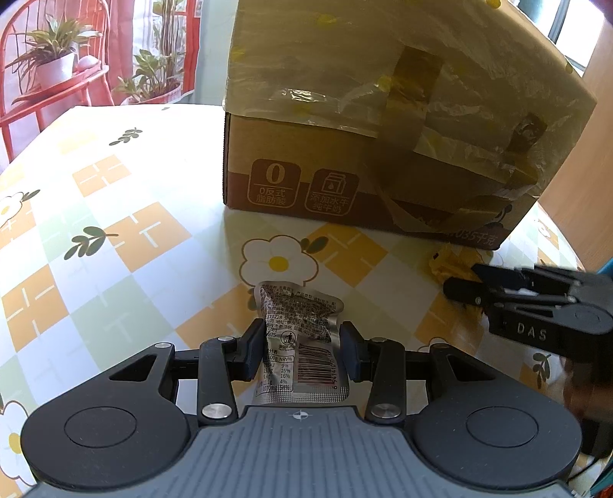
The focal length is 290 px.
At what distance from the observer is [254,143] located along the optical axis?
162mm

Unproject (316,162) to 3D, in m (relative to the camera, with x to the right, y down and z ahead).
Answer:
(0.008, -0.059, 0.175)

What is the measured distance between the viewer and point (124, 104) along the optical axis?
71.3 centimetres

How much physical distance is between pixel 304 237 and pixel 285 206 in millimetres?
26

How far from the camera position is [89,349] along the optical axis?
116 millimetres

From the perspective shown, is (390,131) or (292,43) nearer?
(292,43)

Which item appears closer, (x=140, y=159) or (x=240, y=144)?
(x=240, y=144)

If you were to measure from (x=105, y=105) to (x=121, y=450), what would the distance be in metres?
0.961

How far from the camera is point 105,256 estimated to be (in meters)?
0.154

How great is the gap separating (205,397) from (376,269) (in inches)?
6.03

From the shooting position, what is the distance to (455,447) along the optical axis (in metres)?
0.042

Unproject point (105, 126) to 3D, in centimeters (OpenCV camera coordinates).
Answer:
(-23.1, -15.1, 25.2)

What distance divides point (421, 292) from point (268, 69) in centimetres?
17.1

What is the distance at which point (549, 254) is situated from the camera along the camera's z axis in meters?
0.294

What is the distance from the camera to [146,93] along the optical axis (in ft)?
2.563

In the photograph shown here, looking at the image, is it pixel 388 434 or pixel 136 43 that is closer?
pixel 388 434

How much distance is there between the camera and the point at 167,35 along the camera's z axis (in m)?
0.696
